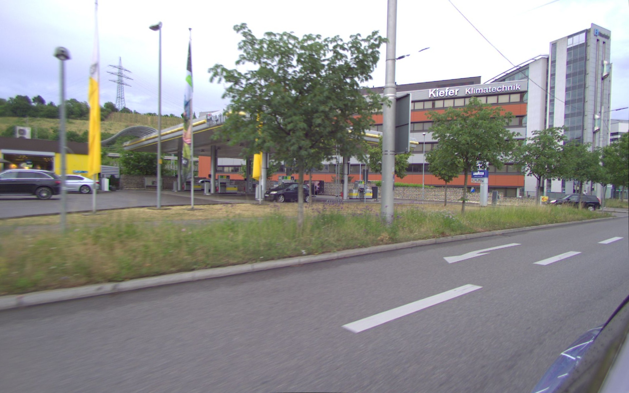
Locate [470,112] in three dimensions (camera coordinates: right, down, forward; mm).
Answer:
(7429, -3562, 15056)

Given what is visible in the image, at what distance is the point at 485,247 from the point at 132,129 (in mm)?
35110

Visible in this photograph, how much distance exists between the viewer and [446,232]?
1127 centimetres

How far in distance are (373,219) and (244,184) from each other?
4029 cm

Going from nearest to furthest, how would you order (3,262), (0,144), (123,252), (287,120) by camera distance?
(3,262), (123,252), (287,120), (0,144)

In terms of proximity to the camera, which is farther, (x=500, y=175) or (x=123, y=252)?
(x=500, y=175)

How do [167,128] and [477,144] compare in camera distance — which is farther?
[167,128]

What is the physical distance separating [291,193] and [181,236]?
1744cm

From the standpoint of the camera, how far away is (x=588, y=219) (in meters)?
21.3

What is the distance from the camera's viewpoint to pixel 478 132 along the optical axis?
537 inches

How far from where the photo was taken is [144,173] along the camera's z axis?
144 feet

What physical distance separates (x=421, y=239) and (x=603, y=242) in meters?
6.58

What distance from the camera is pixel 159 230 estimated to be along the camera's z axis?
6.68 metres

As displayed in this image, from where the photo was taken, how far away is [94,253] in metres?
5.62

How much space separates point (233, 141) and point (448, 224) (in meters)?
8.75

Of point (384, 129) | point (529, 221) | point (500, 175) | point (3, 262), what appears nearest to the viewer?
point (3, 262)

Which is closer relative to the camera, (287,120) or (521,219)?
(287,120)

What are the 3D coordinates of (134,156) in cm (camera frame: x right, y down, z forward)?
(-2270, -454, 4209)

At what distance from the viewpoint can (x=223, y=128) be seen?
9.80 meters

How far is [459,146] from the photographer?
1440cm

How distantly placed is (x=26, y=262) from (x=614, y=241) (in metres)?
16.1

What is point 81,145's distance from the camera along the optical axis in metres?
28.4

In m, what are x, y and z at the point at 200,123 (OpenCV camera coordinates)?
(-7.66, -4.68, 22.80)
